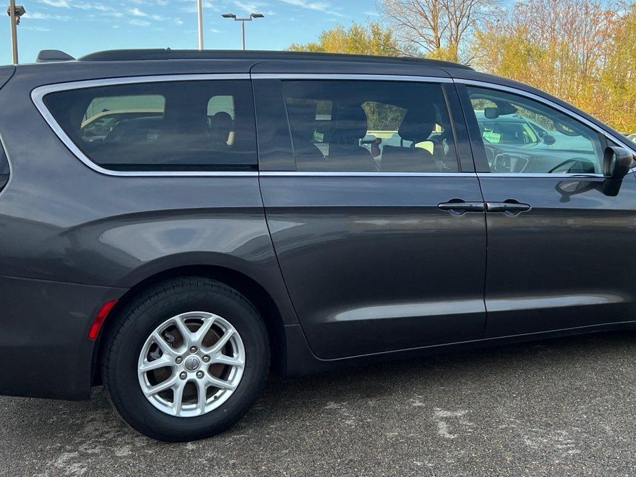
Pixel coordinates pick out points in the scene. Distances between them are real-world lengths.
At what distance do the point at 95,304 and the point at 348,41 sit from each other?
177 ft

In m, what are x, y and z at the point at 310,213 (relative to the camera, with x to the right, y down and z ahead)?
(-0.03, -0.12, 3.54)

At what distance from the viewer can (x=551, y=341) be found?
16.1 feet

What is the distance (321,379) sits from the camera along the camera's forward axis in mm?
4338

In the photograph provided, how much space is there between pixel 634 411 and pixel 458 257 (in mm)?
1150

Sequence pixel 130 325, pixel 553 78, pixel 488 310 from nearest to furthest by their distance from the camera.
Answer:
1. pixel 130 325
2. pixel 488 310
3. pixel 553 78

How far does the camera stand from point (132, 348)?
3349mm

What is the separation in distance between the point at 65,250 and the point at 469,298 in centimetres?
197

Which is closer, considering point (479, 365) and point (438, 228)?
point (438, 228)

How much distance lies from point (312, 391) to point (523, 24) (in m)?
48.3

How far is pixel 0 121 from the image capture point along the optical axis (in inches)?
130

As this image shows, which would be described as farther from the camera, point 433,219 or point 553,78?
point 553,78

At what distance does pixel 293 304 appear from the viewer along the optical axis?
3.55 meters

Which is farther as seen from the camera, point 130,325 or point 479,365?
point 479,365

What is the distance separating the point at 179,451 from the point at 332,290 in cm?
99

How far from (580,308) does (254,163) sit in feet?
6.66

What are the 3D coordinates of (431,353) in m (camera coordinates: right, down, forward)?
(0.59, 0.60, 3.92)

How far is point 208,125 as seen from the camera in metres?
3.52

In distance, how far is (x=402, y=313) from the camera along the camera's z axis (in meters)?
3.75

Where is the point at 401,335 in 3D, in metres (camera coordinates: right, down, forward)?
(0.42, 0.48, 3.78)

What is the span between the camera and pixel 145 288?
340 cm

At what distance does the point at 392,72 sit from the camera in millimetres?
3904

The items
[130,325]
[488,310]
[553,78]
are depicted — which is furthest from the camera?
[553,78]
